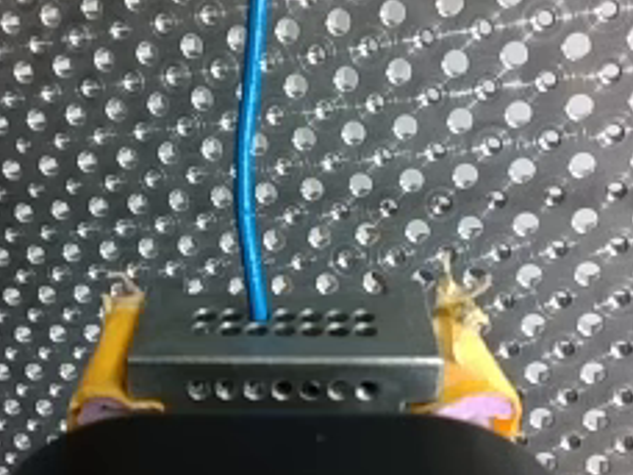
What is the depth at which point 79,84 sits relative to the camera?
13.57 inches

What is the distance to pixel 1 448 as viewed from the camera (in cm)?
42.7

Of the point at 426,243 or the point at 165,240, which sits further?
the point at 165,240

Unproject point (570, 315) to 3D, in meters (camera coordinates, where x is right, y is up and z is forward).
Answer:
(0.094, -0.029, 0.313)

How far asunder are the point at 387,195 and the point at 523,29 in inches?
2.99

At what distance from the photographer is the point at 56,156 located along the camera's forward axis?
359 millimetres

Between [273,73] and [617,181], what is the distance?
0.426 feet

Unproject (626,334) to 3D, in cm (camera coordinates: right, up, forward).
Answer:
(11.3, -3.6, 30.9)

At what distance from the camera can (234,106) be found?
32.8 cm

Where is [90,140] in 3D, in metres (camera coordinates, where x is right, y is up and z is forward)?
(-0.096, 0.041, 0.352)

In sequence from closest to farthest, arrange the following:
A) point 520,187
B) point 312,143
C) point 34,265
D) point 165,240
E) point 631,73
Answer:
point 631,73 → point 520,187 → point 312,143 → point 165,240 → point 34,265

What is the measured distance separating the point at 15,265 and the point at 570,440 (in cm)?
25.7

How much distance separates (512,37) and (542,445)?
15.9 cm

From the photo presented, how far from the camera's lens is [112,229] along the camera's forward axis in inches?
14.27

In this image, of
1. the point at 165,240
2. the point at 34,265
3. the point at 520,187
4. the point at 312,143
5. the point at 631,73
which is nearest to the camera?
the point at 631,73

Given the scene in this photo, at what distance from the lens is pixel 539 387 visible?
12.81 inches

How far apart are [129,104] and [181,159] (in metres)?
0.031

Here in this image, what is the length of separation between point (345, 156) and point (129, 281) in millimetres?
106

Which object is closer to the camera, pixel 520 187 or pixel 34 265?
pixel 520 187

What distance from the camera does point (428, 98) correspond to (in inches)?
12.02

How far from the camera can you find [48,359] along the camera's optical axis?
398 millimetres

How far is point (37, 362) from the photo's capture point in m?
0.400

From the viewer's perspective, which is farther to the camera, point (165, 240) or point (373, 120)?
point (165, 240)
